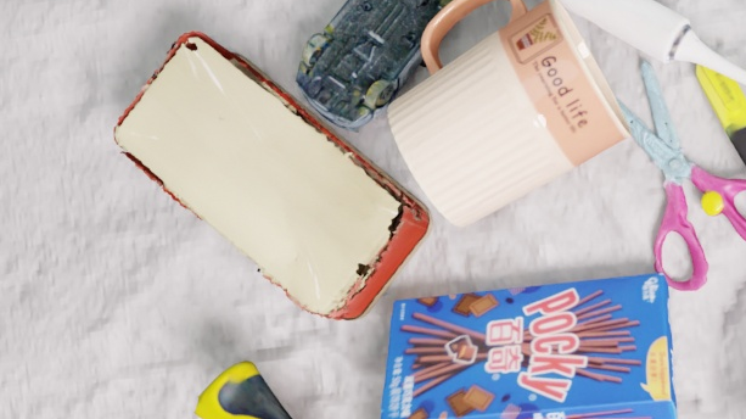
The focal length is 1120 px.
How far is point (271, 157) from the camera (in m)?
0.59
